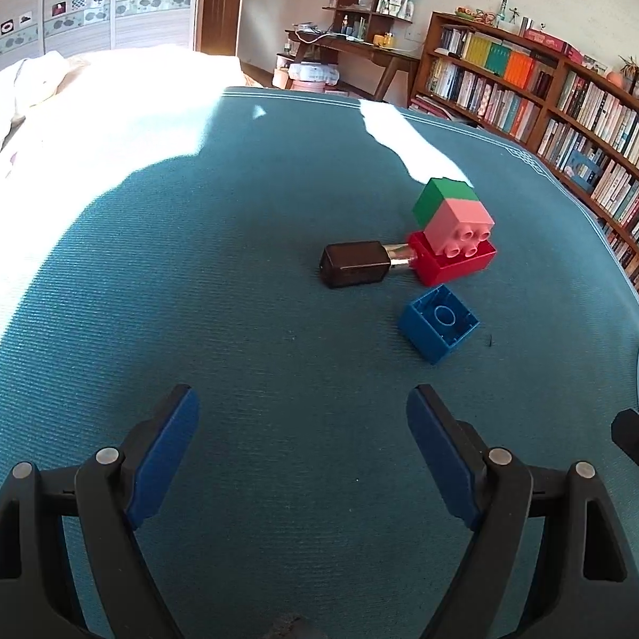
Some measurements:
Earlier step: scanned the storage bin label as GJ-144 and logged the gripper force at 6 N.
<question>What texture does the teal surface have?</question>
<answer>Fine ribbed lines, like woven fabric</answer>
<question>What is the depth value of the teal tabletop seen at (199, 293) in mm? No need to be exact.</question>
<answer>168</answer>
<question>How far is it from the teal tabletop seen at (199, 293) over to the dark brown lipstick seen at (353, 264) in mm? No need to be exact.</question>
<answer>83</answer>
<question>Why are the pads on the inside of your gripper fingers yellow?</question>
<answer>They aren't yellow; they're blue.</answer>
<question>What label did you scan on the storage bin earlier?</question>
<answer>GJ-144</answer>
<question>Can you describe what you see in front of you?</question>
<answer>Between and beyond two dark gripper fingers with blue pads, a few toy bricks and a dark brown tube with a metallic band lie on a teal surface, with bookshelves and a desk in the sunlit room behind.</answer>
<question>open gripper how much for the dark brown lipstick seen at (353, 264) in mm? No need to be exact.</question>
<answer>24</answer>
